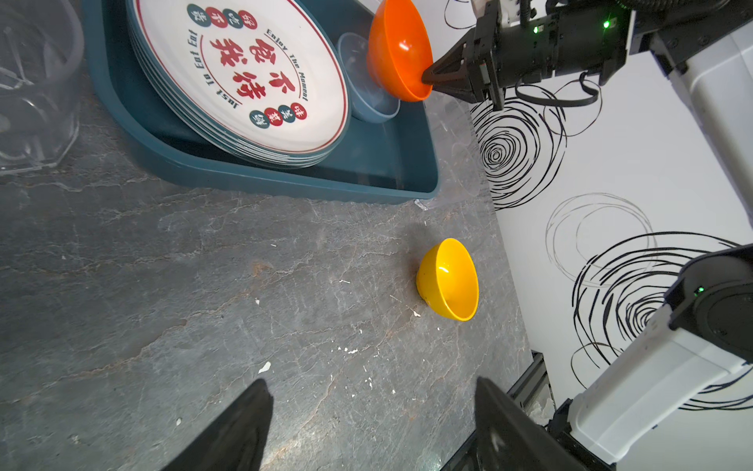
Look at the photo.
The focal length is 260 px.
Going by the picture from the wrist, should the gripper shift up or shift down to point at the top plate seen at (247, 56)? Answer in a sentence.
=> To point right at the top plate seen at (247, 56), the image-frame shift for the gripper is up.
What's the distance between the gripper's fingertips and the dark teal plastic bin seen at (380, 167)? Answer in a sentence.
=> The separation between the fingertips and the dark teal plastic bin seen at (380, 167) measures 34.3 cm.
What three-part shift, in the hand's frame, reaches the orange bowl seen at (411, 54)? Answer in a sentence.
=> For the tool tip to get to the orange bowl seen at (411, 54), move it 5.8 cm right, 13.8 cm up and 37.2 cm forward.
How far should you strafe to line up with the blue bowl seen at (370, 112)? Answer in a sentence.
=> Taken left-right from the claw, the blue bowl seen at (370, 112) is located 0.1 cm left.
Given the wrist camera frame, should the end effector be moved up or down to point directly at the blue bowl seen at (370, 112)? Answer in a sentence.
=> In the gripper's camera frame, the direction toward the blue bowl seen at (370, 112) is up.
